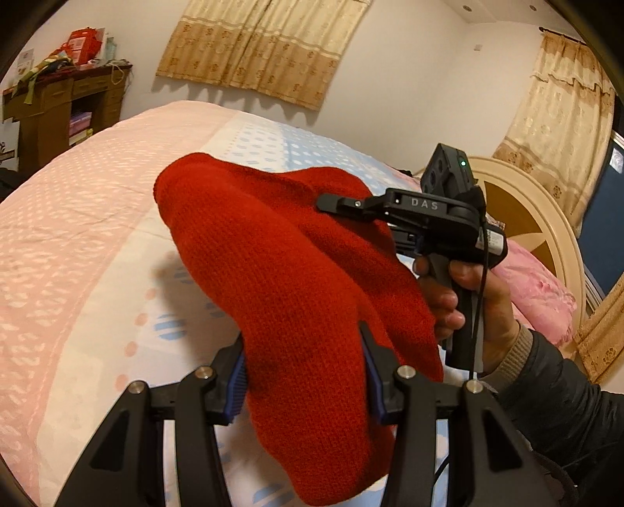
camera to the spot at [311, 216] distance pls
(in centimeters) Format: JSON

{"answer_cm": 16.6}

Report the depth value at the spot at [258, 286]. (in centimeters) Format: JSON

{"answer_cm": 9.2}

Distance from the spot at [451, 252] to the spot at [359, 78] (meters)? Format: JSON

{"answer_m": 2.262}

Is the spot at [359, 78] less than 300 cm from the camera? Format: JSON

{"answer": true}

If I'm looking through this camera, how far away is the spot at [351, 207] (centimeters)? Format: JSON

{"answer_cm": 15.8}

